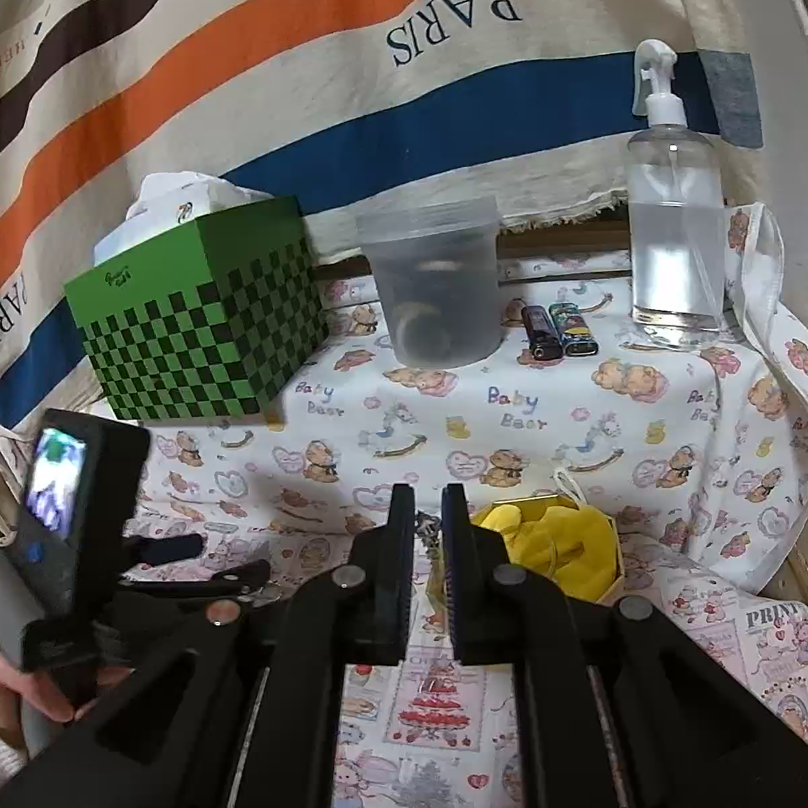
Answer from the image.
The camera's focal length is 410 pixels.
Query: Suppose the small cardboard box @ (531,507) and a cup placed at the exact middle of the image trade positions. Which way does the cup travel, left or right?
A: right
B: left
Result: A
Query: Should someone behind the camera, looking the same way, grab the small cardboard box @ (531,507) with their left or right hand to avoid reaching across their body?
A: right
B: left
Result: A
